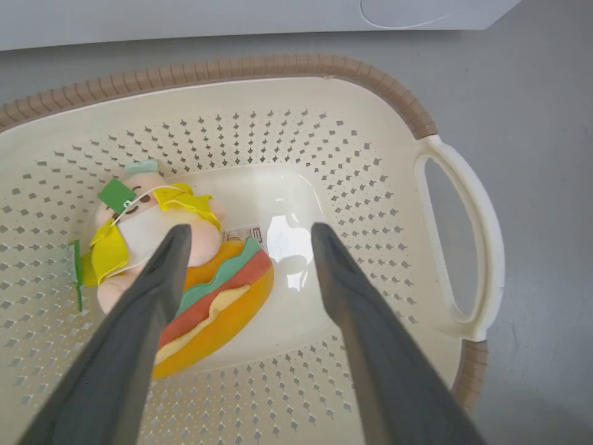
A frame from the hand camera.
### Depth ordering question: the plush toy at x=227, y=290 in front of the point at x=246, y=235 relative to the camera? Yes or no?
Yes.

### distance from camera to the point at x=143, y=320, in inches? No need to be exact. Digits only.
3

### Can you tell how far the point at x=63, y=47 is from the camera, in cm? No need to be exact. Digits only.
29

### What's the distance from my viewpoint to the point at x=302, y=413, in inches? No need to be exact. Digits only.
9

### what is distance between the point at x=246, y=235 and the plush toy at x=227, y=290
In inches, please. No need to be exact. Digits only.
4

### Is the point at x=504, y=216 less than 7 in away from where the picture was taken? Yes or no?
No.

